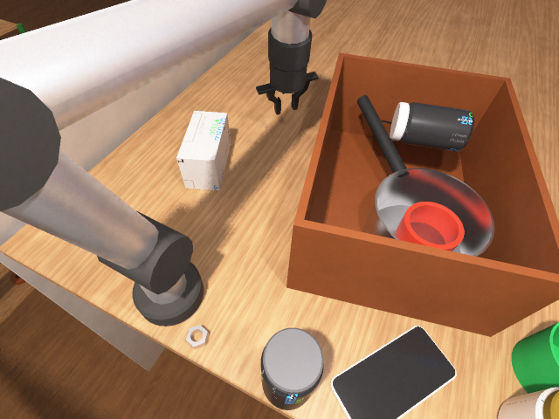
Query: Tell me the distance between the jar near (432, 126) and the nut near (195, 331). (Unit: centimeters) No need to be exact.
Result: about 47 cm
Query: Is the camera closer to the nut near (195, 331) than to the box near (204, 150)? Write 1 for yes and 0 for no.
Result: 1
Query: Distance from the box near (204, 150) to the point at (191, 209)? (Unit: centimeters) No need to be exact.
Result: about 11 cm
Query: How far is the point at (68, 338) located from the point at (386, 203)? (Unit: centimeters) No need to be exact.
Result: about 138 cm
